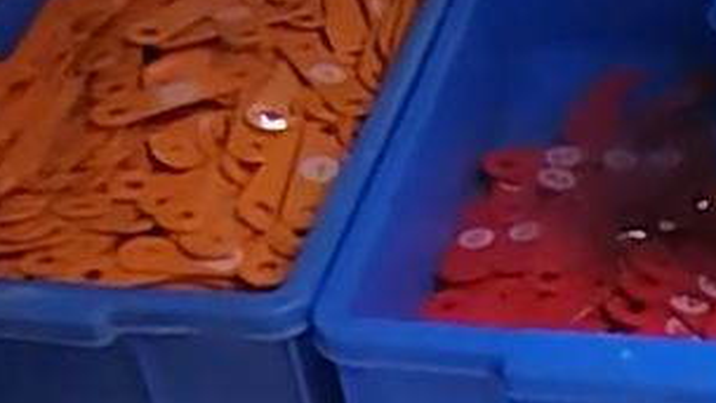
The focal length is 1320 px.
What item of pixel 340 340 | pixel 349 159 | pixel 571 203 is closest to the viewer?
pixel 340 340

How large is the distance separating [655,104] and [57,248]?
33.7cm

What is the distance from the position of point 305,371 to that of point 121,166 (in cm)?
16.7

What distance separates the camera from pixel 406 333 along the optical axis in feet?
1.60

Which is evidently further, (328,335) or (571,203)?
(571,203)

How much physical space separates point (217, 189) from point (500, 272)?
5.36 inches

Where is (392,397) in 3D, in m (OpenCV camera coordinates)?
(0.013, 0.076, 0.516)

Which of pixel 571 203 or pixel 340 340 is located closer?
pixel 340 340

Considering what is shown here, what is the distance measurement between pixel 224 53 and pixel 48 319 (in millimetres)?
227

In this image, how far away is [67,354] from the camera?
0.54m

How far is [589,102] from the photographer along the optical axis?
2.440 ft

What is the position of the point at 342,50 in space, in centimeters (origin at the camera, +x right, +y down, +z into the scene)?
(-0.7, -7.9, 69.8)

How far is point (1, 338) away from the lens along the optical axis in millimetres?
541

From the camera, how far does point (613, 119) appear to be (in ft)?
2.41

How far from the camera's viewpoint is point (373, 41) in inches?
26.95

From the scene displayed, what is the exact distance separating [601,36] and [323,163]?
0.27 m

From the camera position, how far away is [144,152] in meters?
0.65

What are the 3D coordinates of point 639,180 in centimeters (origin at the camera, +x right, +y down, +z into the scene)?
(14.7, -1.1, 67.9)

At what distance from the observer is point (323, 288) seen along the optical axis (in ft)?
1.70

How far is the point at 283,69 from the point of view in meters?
0.69

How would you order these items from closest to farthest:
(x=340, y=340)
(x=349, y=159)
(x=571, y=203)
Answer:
(x=340, y=340) < (x=349, y=159) < (x=571, y=203)

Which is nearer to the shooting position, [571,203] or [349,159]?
[349,159]

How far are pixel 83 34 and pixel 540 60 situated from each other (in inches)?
10.50
